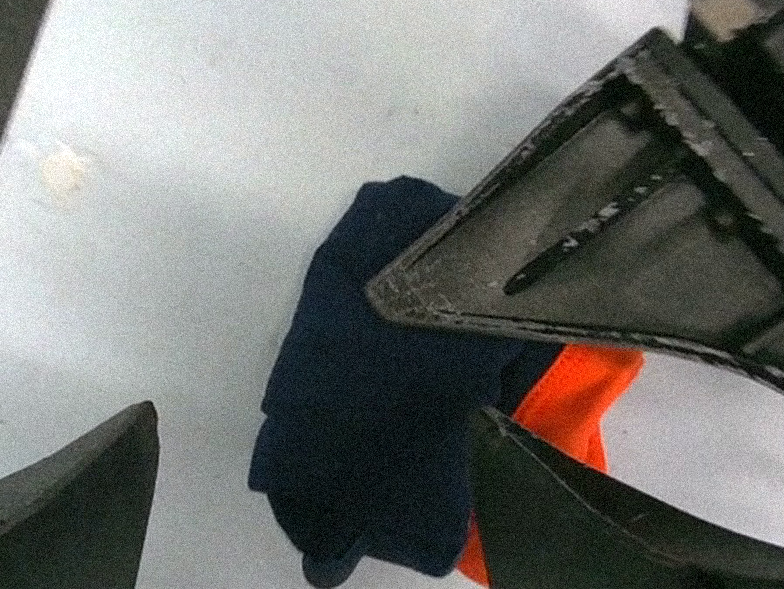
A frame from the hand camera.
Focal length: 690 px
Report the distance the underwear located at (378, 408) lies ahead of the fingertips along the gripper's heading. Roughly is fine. 0.02 metres
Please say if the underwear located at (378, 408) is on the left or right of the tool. right
